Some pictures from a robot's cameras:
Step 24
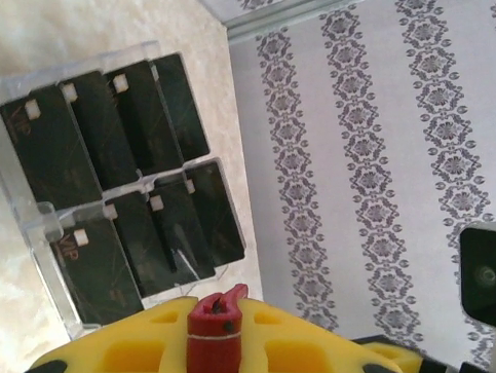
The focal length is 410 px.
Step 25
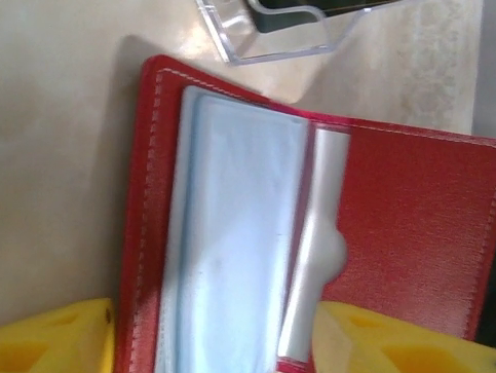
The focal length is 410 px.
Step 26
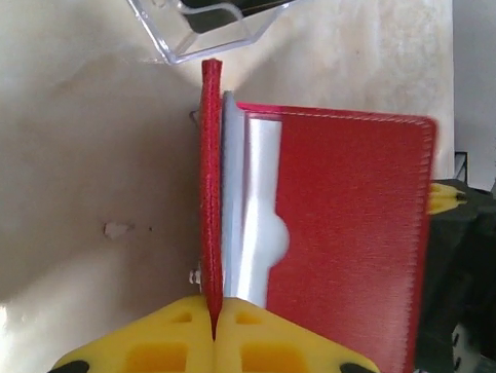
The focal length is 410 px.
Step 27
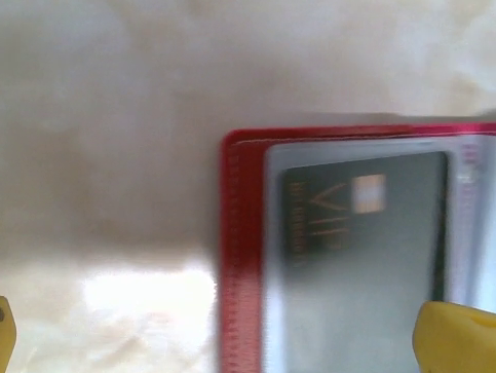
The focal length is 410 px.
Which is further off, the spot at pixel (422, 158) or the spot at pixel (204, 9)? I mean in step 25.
The spot at pixel (422, 158)

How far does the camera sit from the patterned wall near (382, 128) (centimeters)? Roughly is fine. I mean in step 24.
73 cm

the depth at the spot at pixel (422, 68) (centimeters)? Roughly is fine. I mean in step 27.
13 cm

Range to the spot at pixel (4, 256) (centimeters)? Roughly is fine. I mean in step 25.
8 cm

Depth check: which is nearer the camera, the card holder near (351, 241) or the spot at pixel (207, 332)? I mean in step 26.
The spot at pixel (207, 332)

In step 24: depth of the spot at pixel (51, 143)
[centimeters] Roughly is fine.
27 cm

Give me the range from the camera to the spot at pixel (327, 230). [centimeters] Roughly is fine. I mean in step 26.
15 cm

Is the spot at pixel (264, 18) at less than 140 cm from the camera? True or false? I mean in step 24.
True

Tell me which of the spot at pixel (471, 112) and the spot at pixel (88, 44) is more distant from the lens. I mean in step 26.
The spot at pixel (471, 112)

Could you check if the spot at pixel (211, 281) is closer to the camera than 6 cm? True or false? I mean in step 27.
False

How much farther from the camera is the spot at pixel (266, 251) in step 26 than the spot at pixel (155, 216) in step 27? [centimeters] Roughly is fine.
3 cm

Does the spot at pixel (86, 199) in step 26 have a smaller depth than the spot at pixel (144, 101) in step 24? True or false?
True

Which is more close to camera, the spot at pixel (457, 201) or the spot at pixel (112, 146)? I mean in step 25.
The spot at pixel (112, 146)

